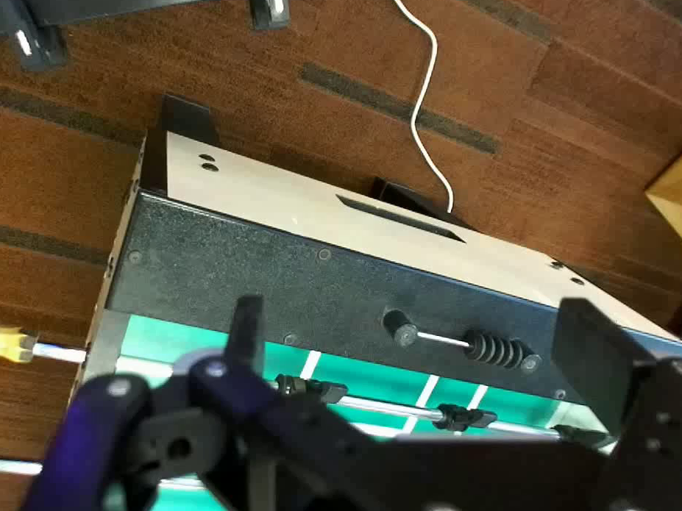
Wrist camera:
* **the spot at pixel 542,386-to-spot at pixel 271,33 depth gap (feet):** 2.0
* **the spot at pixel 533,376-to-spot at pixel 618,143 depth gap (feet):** 3.6
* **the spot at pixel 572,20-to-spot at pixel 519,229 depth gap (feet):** 0.8
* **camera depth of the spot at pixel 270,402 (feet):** 0.3
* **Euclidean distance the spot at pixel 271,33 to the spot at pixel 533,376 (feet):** 3.3
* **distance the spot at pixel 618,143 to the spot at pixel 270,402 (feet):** 6.4
